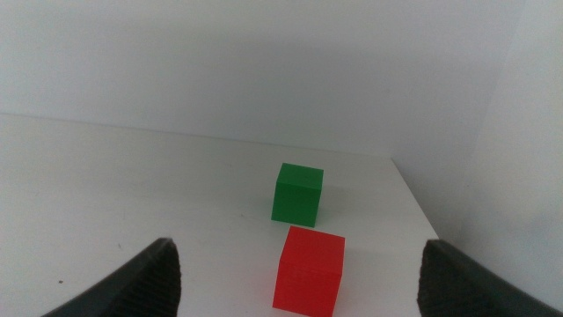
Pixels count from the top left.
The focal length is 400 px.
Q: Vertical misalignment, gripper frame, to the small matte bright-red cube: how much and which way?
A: Down by 4.6 in
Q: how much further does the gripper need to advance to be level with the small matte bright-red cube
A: 6.3 in
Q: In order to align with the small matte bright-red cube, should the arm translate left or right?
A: Right
